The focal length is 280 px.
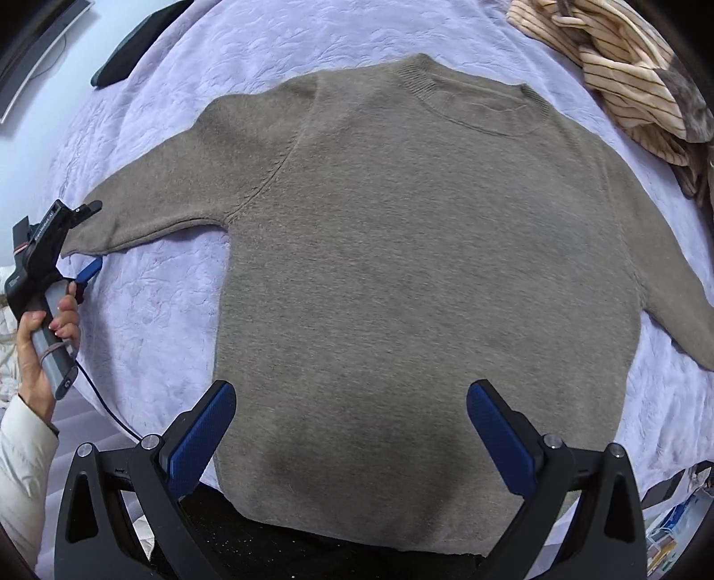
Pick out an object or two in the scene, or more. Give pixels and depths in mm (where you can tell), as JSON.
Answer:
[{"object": "grey-brown knit sweater", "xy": [424, 250], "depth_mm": 197}, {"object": "crumpled striped beige garment", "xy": [625, 76]}, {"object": "lilac fleece blanket", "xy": [156, 321], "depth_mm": 227}]

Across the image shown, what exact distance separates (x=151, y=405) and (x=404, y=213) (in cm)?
31.0

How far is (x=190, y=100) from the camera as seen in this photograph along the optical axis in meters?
0.232

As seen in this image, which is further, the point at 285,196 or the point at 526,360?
the point at 285,196

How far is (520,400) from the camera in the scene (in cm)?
18.0

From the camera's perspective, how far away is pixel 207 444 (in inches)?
3.05

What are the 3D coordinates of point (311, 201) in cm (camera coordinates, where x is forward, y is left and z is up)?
(20.9, 3.1, 8.2)

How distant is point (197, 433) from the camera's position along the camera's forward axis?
0.072 meters

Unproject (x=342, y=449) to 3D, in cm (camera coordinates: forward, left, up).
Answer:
(19.0, 0.6, -11.1)

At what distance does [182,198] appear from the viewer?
0.752 feet

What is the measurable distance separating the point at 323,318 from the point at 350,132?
16.1 centimetres

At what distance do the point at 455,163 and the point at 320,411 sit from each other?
22.6 cm

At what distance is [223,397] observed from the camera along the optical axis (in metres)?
0.100

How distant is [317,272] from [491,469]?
0.217 meters

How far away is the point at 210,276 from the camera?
0.221 meters

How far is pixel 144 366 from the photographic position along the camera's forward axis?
22.6cm
